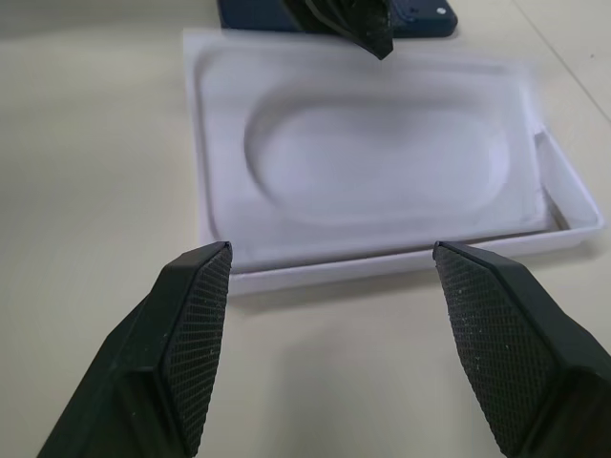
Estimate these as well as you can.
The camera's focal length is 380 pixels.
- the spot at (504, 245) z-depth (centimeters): 17
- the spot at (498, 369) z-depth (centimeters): 7
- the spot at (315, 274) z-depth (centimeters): 15
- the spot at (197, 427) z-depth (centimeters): 7
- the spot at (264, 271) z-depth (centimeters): 15
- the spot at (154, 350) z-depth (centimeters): 6
